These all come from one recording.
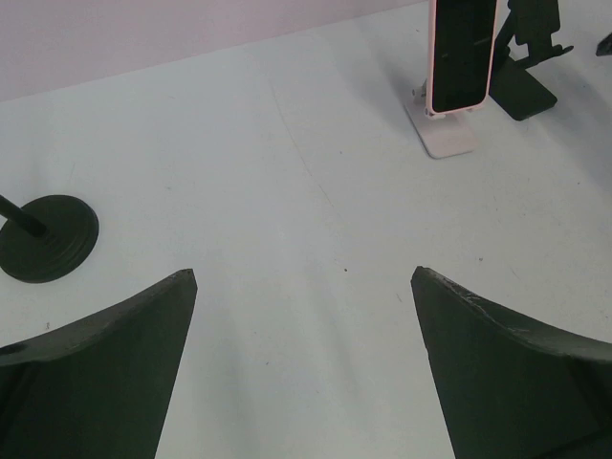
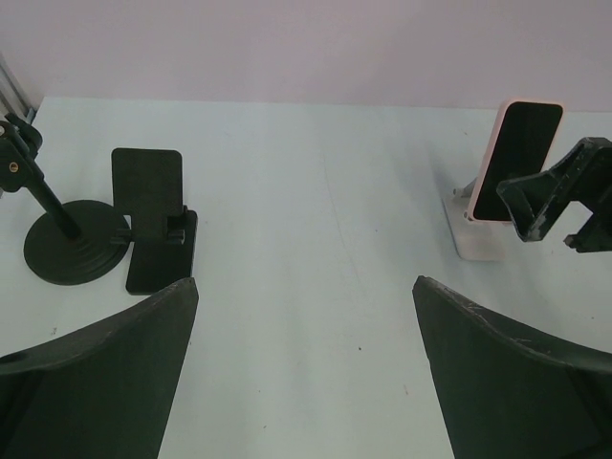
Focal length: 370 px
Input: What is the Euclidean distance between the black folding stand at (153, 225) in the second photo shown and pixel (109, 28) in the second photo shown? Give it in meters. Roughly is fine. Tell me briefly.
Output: I get 0.30 m.
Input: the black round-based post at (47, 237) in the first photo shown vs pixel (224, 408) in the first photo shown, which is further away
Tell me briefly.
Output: I think the black round-based post at (47, 237) in the first photo shown.
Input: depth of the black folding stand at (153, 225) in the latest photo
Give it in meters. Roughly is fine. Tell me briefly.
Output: Around 0.39 m.
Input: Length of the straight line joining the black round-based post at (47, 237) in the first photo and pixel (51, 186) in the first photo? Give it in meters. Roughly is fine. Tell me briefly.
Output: Somewhere around 0.09 m.
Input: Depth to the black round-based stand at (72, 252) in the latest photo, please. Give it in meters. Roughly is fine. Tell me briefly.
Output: About 0.42 m from the camera.
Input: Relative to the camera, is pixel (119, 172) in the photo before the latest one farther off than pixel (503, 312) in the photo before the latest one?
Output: Yep.
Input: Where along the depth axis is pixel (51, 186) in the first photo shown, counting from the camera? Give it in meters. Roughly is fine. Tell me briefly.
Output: Maybe 0.48 m.
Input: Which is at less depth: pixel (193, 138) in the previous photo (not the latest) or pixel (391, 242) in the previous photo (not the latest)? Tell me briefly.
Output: Pixel (391, 242) in the previous photo (not the latest) sits closer.
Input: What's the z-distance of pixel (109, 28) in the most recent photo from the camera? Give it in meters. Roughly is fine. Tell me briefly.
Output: About 0.49 m from the camera.
